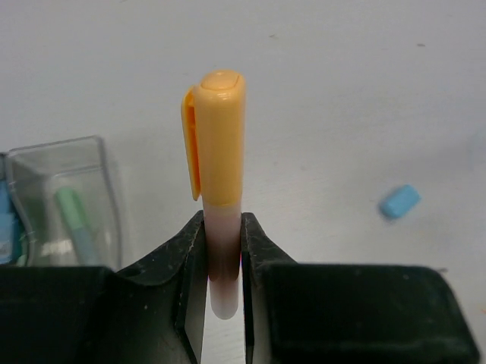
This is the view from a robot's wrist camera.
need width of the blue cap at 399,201 2.6 centimetres
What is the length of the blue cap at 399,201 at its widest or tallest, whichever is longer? 4.4 centimetres
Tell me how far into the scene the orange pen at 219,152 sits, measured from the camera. 9.1 centimetres
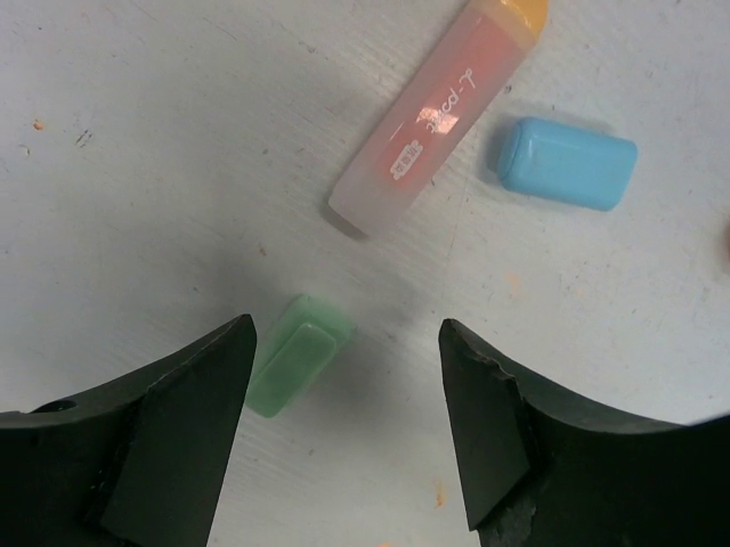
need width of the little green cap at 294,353 2.4 centimetres
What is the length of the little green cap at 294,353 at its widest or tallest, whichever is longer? 4.7 centimetres
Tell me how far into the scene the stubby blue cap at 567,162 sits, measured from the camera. 13.8 centimetres
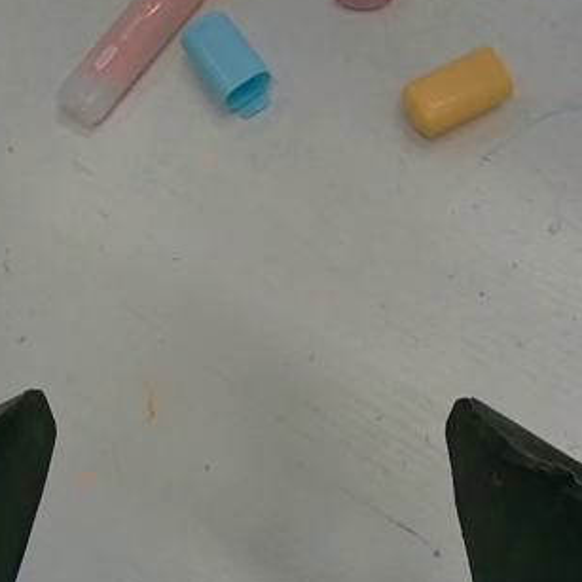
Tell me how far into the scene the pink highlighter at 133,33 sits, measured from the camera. 32.3 centimetres
